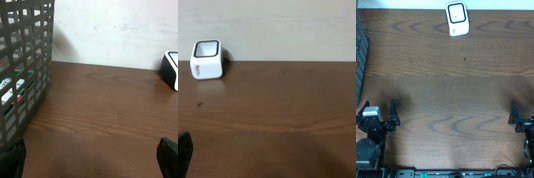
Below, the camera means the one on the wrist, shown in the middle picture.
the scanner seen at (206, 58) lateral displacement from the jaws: Left: 0.195 m
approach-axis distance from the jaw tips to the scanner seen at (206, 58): 0.396 m
